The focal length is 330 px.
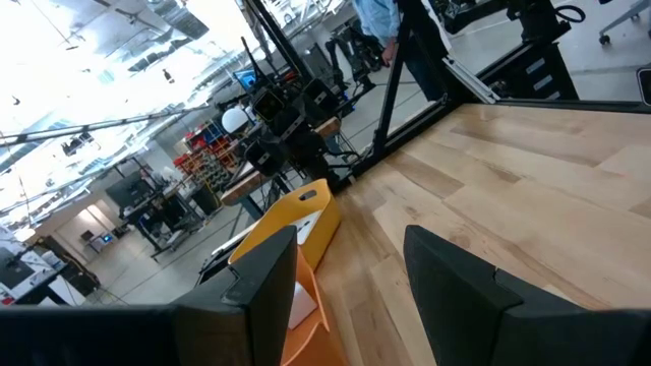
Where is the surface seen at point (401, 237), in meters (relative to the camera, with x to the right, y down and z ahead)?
(0.100, 0.070, 0.449)

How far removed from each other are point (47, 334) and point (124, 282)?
5476mm

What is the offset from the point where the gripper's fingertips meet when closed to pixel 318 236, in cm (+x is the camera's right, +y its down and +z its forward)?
(-2.5, 6.3, 42.9)

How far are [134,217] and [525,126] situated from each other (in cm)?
529.8

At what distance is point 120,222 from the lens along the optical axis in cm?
471.4

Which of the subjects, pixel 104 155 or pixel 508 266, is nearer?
pixel 508 266

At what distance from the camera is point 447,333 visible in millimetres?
76

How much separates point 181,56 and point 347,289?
500.9 cm

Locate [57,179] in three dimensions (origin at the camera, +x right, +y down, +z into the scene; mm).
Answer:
(-3626, -87, 4367)

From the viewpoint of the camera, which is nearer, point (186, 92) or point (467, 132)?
point (467, 132)

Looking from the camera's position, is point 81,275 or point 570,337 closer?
point 570,337

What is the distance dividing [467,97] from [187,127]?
4.81m

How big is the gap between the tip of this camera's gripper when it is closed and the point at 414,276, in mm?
22

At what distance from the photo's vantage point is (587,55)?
2.25m

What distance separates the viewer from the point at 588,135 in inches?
15.26

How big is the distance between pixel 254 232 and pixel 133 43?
4.89 m

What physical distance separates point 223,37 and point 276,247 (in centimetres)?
521.7

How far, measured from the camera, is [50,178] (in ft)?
14.21

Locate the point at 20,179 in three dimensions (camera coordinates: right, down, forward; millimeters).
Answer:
(-3950, -83, 4193)

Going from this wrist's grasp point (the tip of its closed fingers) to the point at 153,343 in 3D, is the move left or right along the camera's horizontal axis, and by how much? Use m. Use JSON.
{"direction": "left", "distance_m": 0.029}

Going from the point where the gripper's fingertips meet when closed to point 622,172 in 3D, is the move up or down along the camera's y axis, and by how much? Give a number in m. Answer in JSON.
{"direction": "up", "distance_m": 0.032}

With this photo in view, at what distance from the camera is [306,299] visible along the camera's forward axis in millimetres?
417

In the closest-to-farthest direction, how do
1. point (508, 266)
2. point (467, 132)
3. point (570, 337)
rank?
point (570, 337) → point (508, 266) → point (467, 132)

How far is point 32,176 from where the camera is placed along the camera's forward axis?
4.25m

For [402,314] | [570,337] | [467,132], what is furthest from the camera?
[467,132]

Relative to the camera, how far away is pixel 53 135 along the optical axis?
426.0 centimetres

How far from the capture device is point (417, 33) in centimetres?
68.9
